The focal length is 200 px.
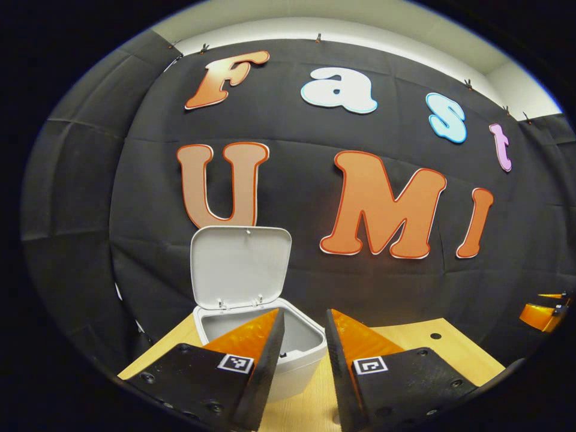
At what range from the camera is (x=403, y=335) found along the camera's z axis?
55.8 cm

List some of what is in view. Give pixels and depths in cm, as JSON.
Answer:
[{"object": "open bin", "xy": [298, 338], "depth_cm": 40.2}]

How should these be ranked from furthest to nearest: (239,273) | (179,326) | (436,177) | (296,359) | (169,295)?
(169,295)
(179,326)
(436,177)
(239,273)
(296,359)

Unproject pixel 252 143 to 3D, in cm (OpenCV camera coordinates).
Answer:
(-10.1, -22.3, 48.5)

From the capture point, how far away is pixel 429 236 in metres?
0.52

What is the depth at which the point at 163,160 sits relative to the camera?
1.909 feet

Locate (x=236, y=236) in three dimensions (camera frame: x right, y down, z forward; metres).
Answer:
(-0.104, 0.045, 0.375)

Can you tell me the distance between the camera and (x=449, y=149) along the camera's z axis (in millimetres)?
471

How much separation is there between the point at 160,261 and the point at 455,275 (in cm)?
120.2

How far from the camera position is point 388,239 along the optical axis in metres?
0.53

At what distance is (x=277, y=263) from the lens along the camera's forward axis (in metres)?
0.45

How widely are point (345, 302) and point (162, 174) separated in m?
0.85

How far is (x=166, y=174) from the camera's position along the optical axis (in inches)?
23.19

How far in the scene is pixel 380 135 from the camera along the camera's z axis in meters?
0.51

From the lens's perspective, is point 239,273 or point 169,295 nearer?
point 239,273

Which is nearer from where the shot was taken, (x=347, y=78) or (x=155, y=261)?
(x=347, y=78)

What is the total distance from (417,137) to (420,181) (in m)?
0.18

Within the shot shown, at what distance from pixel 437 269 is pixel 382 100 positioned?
732 millimetres
